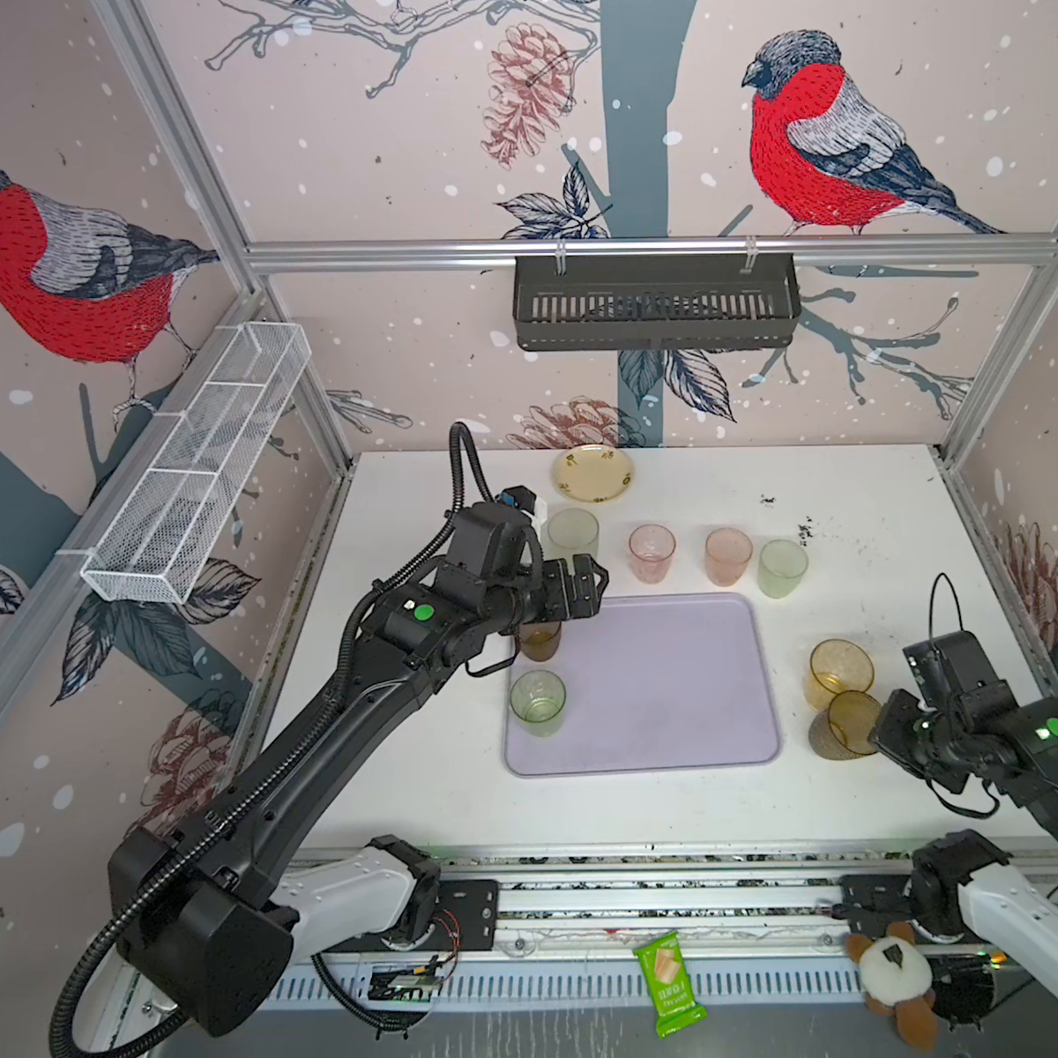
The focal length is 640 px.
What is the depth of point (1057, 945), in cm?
54.7
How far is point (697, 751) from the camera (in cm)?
86.2
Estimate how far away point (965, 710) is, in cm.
56.4
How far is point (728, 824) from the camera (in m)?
0.812
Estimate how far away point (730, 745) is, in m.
0.871
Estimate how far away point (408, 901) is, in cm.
63.3
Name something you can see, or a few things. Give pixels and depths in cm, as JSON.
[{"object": "small green ribbed cup", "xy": [537, 696], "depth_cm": 90.7}, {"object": "plush toy dog", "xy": [897, 977], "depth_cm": 68.0}, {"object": "green snack packet", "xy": [664, 964], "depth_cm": 70.1}, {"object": "lilac plastic tray", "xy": [682, 681], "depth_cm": 93.7}, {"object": "pink clear cup", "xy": [652, 545], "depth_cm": 104.7}, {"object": "salmon textured cup", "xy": [728, 549], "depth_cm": 99.8}]
